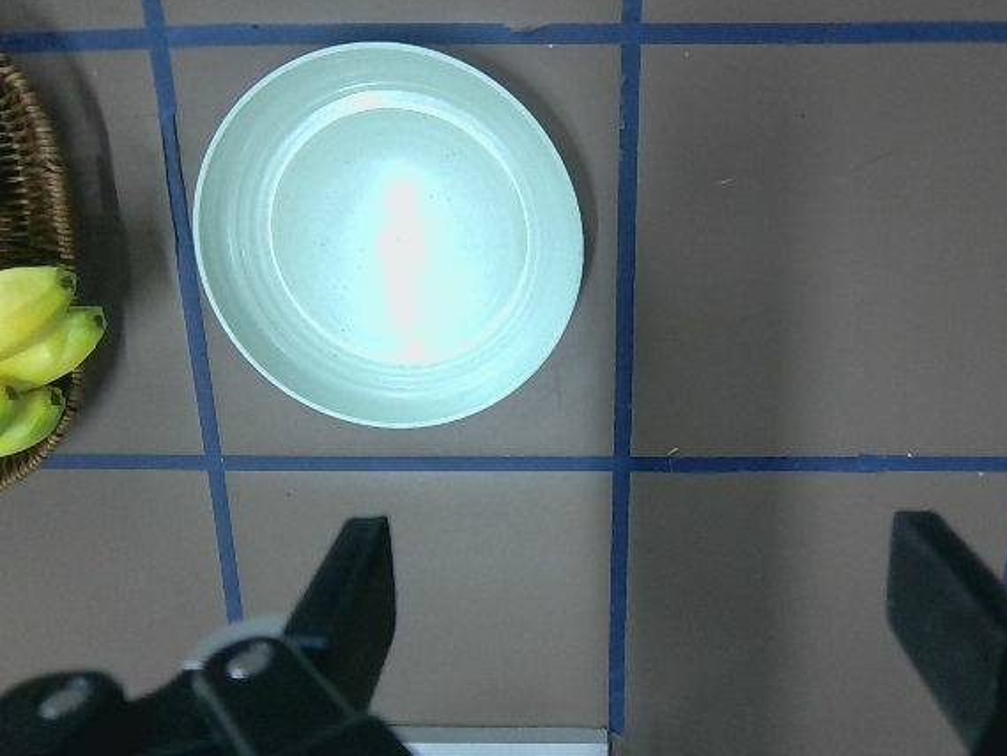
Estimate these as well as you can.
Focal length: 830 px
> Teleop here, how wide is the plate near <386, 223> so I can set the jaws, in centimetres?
~19.6 centimetres
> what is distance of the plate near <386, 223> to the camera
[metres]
~0.437 metres
